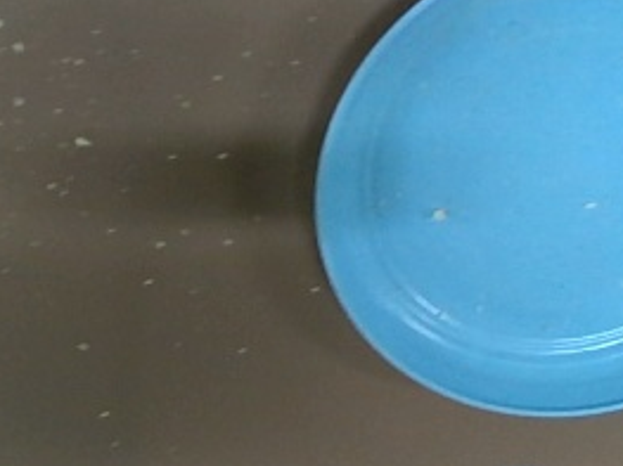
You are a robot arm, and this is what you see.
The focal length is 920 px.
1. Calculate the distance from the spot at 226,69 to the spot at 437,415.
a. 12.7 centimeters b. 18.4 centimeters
b
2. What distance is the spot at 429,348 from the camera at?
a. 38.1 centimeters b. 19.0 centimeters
a
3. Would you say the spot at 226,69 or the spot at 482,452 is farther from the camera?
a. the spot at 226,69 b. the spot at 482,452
b
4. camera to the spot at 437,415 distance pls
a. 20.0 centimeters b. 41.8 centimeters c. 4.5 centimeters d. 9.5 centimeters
b
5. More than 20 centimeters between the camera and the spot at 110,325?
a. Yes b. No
a
